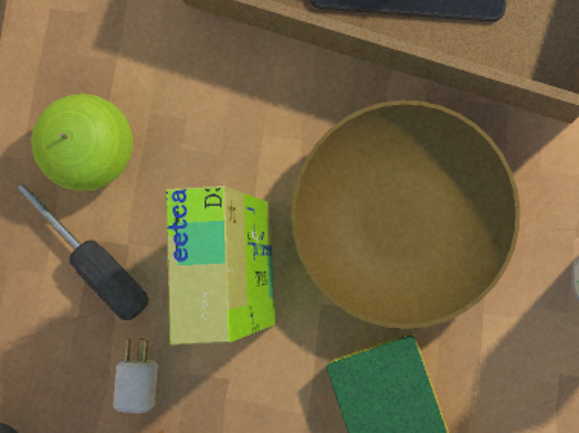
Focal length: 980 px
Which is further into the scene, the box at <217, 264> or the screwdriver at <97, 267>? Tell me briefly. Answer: The screwdriver is deeper.
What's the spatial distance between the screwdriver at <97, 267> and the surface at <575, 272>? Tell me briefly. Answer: Estimated: 340 mm.
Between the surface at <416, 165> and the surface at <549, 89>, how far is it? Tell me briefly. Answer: That's roughly 121 mm.
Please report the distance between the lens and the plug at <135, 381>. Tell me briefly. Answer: Approximately 707 mm.
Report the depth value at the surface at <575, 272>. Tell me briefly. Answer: Its depth is about 679 mm.
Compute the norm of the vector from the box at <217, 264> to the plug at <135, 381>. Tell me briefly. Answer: I'd say 178 mm.
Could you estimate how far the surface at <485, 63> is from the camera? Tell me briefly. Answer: Roughly 710 mm from the viewpoint.
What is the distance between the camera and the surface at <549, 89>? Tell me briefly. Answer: Roughly 632 mm from the viewpoint.
